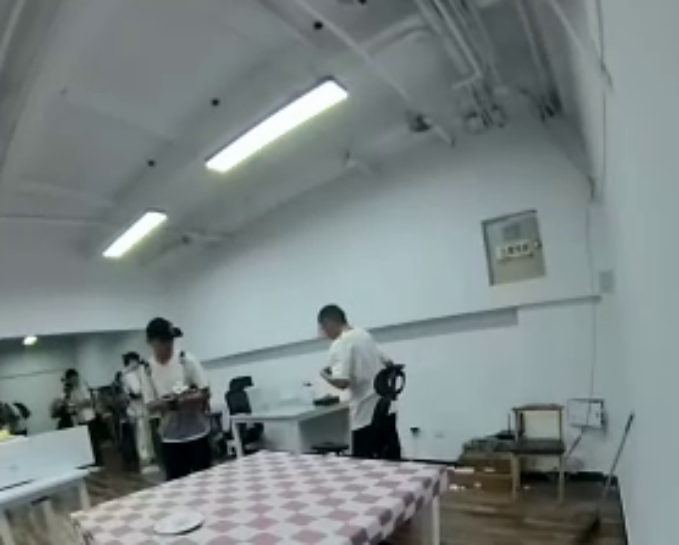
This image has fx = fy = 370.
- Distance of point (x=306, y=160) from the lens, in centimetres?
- Its depth is about 376.3 cm.
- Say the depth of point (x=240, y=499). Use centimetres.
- Depth: 100.4 cm.
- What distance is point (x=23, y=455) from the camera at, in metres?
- Estimated at 1.427 m.
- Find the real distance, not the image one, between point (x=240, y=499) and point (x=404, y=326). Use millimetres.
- Best guess: 2647 mm.
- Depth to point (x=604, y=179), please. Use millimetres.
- It's about 2092 mm away.
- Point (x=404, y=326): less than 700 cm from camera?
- yes
